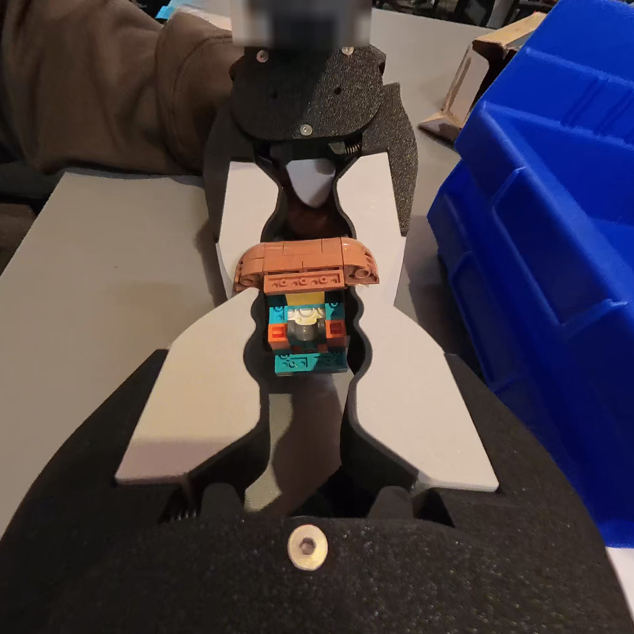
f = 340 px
Is the bin @ (602,258) located more distant from the camera compared to the sleeve @ (58,84)? No
Is the spot at pixel (237,444) located more distant from the camera compared to the spot at pixel (107,327)? No
Is the spot at pixel (455,62) located more distant from the camera compared to the spot at pixel (29,429)? Yes
Is the spot at pixel (121,2) located more distant from the camera compared to the spot at pixel (404,385)? Yes
What's the depth of the spot at pixel (541,71) in this frame? (Unit: centimetres) Close to 17.7 cm.
How far do you reckon the bin @ (602,258) is from the sleeve @ (58,84)? (Unit: centimetres) The distance is about 32.6 cm.
Based on this photo, what's the distance between the spot at pixel (29,429) and the spot at pixel (121,2)? (Unit: centimetres) approx 28.4 cm
